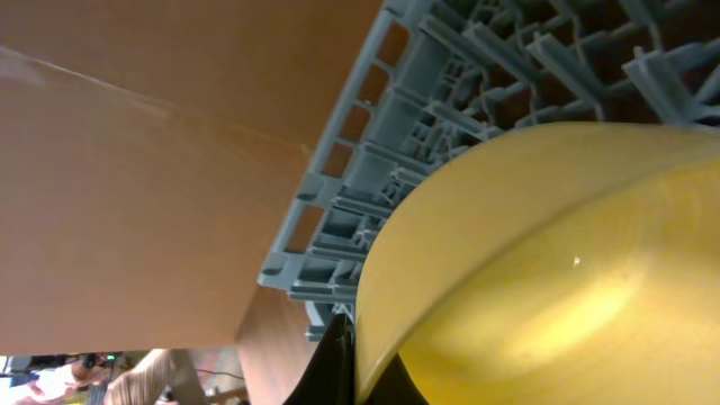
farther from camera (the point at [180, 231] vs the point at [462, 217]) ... the point at [180, 231]
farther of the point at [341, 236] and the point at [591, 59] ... the point at [341, 236]
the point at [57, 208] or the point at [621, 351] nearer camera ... the point at [621, 351]
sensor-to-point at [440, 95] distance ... 35.6 cm
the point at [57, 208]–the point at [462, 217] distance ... 53.5 cm
